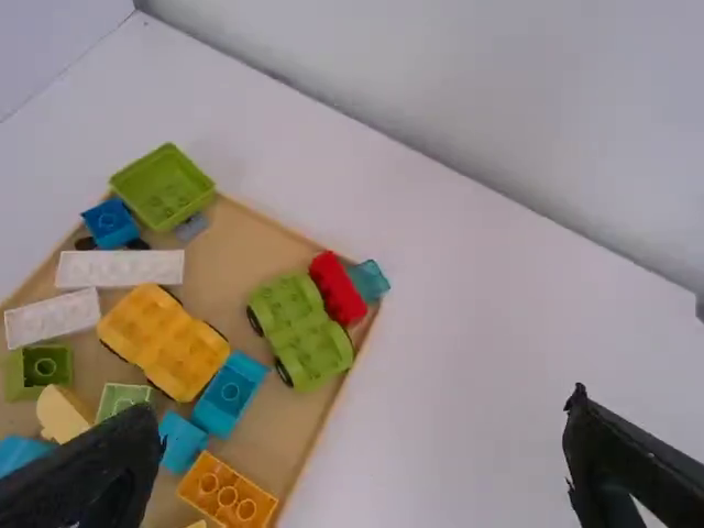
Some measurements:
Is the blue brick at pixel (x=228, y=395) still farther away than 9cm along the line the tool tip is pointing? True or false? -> true
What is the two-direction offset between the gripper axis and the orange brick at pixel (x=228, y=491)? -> 95mm left, 202mm down
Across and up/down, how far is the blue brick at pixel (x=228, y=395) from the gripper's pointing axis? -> 102mm left, 158mm down
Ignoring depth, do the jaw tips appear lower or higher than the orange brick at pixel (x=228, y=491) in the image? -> higher
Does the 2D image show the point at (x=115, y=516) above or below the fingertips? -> below
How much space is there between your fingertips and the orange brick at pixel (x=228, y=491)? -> 259mm
